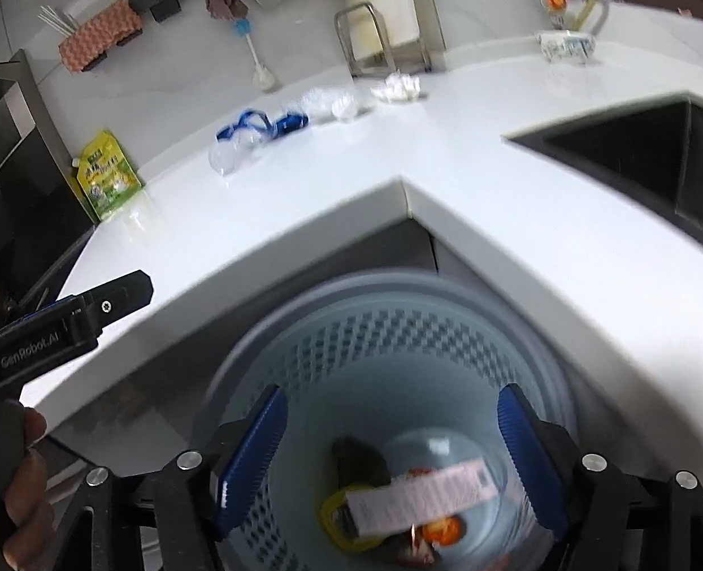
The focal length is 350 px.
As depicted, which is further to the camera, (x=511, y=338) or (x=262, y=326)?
(x=262, y=326)

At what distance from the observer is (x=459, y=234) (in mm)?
210

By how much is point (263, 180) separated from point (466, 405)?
1.033 feet

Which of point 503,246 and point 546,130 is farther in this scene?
point 546,130

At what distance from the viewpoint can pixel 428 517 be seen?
30.6cm

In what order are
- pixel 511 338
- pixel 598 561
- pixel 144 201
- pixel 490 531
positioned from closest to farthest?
pixel 598 561
pixel 511 338
pixel 490 531
pixel 144 201

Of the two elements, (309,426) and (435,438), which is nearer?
(309,426)

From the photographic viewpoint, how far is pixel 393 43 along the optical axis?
1.610 ft

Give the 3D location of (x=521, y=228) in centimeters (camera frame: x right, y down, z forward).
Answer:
(9.1, -3.2, 17.2)

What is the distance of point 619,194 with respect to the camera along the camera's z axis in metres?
0.17

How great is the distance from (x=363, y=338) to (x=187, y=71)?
2.255 feet

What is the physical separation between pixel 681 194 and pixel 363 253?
10.17 inches

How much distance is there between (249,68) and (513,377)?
764 millimetres

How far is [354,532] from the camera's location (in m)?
0.29

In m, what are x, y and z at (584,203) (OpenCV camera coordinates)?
(0.137, -0.052, 0.170)

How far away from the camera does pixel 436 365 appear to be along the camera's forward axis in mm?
315

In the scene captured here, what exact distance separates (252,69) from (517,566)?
859 millimetres

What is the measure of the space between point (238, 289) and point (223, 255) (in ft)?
0.10

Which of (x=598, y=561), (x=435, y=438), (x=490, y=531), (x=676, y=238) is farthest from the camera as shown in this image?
(x=435, y=438)

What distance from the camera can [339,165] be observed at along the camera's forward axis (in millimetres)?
308

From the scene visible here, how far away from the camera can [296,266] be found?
0.880ft

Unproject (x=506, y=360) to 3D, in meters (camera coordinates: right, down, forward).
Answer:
(0.109, 0.053, 0.226)

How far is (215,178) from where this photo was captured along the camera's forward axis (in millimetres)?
432
